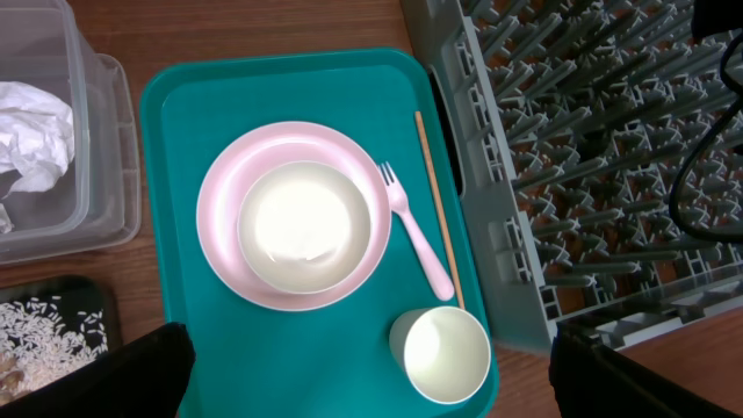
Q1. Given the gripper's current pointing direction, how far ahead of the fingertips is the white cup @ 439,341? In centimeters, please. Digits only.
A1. 20.2

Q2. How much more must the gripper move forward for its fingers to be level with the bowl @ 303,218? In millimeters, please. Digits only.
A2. 265

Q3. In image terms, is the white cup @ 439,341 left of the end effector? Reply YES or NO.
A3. NO

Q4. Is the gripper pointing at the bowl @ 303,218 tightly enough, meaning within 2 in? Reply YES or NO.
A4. NO

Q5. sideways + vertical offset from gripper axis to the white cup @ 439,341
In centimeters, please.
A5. right: 6.5 and down: 20.4

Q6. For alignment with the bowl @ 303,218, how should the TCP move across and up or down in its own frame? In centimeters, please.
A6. left: 6.9 and down: 10.2

